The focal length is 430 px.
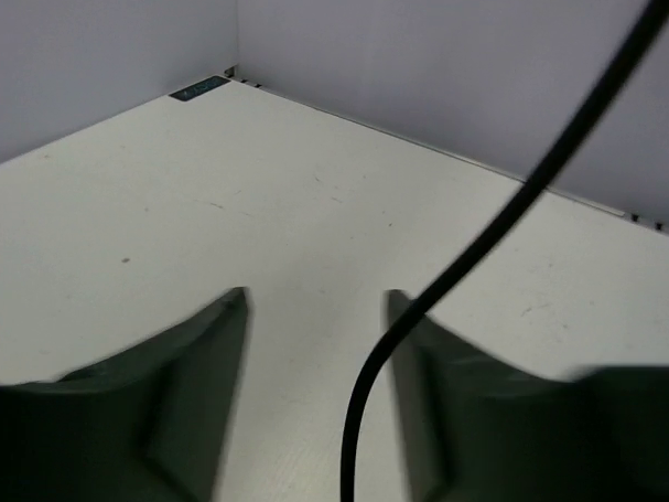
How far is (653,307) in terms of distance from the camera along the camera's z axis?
43.3cm

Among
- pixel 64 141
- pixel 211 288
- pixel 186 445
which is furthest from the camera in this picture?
pixel 64 141

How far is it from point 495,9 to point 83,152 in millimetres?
536

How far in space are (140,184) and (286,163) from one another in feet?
0.56

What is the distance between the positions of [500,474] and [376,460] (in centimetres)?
25.8

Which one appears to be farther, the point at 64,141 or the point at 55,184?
the point at 64,141

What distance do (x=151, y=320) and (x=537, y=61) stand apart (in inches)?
21.57

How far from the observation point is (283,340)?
35.1cm

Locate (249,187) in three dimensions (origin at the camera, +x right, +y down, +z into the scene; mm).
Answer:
(-97, -73, 496)

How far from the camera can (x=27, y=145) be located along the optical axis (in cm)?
49.3

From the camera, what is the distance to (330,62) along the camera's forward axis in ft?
2.24

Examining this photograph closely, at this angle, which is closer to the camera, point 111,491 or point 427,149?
point 111,491

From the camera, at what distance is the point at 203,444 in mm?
104

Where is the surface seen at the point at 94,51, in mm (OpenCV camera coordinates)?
(-293, -244, 519)

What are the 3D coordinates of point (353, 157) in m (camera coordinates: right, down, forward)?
(0.025, -0.124, 0.572)

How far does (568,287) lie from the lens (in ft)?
1.44

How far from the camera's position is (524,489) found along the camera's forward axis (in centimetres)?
5.2

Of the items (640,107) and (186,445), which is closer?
(186,445)

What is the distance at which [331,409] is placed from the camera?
1.025 feet

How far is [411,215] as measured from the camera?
1.619ft

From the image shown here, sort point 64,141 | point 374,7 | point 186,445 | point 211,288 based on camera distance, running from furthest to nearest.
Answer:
point 374,7 > point 64,141 > point 211,288 > point 186,445

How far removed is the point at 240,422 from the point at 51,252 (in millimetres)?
242

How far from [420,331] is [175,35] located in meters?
0.66
